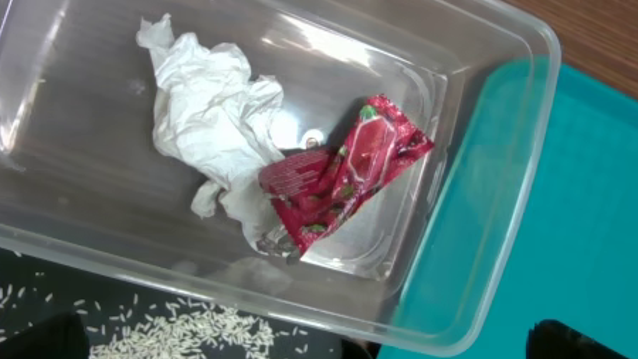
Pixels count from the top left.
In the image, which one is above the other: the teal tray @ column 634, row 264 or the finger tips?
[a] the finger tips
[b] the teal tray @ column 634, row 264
[b] the teal tray @ column 634, row 264
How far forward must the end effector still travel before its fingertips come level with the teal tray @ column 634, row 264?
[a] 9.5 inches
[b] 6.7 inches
[a] 9.5 inches
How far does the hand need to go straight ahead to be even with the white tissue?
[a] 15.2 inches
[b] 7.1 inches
[b] 7.1 inches
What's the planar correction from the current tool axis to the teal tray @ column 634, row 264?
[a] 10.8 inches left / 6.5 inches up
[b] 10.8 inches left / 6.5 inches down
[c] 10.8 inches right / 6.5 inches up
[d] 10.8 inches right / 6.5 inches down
[d] 10.8 inches right / 6.5 inches down
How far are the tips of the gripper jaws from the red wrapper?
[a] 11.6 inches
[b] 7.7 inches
[b] 7.7 inches
